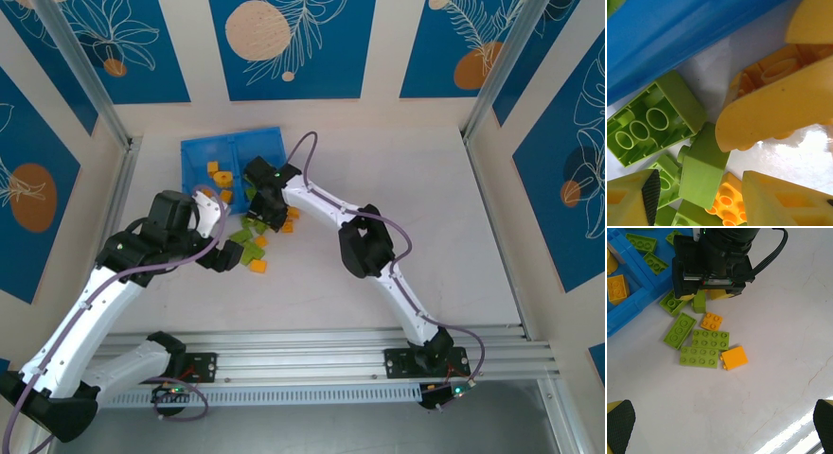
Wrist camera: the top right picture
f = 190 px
(1) What's the image-vertical offset of the lime-green brick at (703, 164) from the gripper's line in the wrist camera?
Solution: 1.3cm up
(2) Sideways move to line up with the translucent blue plastic tray at (641, 45), please.
Solution: 1.4cm to the left
